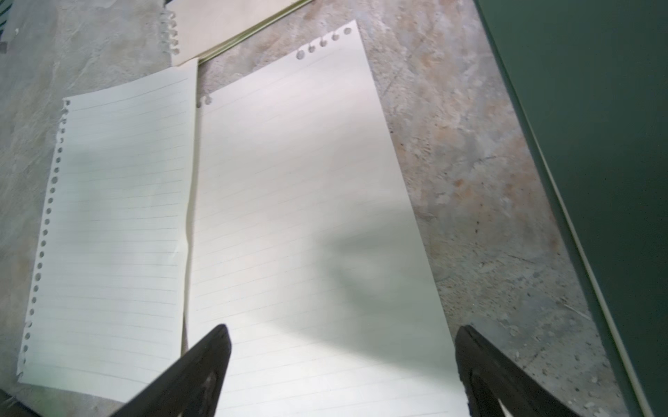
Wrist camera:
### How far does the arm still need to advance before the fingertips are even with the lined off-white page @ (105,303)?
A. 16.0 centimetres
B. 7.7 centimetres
B

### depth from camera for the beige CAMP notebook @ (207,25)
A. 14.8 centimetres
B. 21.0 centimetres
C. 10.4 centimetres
B

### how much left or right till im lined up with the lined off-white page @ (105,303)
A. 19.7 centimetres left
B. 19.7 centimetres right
A

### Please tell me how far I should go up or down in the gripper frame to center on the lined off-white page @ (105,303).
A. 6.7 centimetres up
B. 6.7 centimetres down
B

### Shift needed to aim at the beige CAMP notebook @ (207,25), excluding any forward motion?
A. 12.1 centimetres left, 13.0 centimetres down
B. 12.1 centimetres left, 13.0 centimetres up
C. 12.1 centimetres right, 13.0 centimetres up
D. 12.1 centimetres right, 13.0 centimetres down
B

